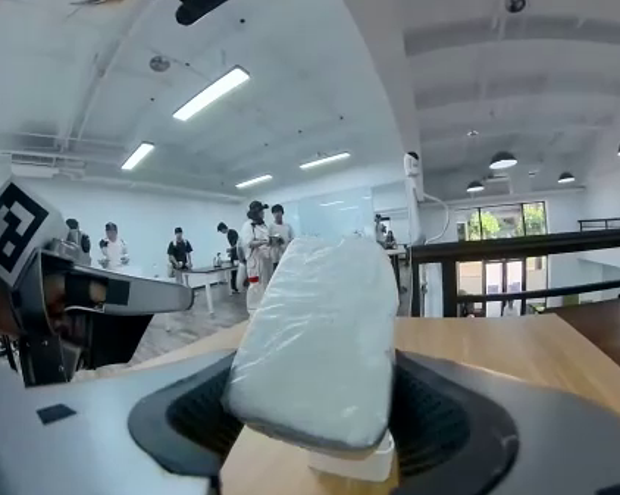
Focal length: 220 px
1. Depth reading at the pack near (x=309, y=332)?
approx. 0.09m
2. When you look at this photo, can you tell me which of the two, point (x=240, y=201) or point (x=285, y=323), is positioned farther away from the camera that took it?
point (x=240, y=201)
3. i need the depth for point (x=491, y=119)
approx. 3.35m
4. Is point (x=297, y=351) less than 0.2m out from the lens? Answer yes or no.
yes
5. Compared to point (x=122, y=297), how much farther from the lens is point (x=224, y=69)?
approx. 2.42m
6. From the camera, how far is point (x=294, y=109)?
approx. 3.79m
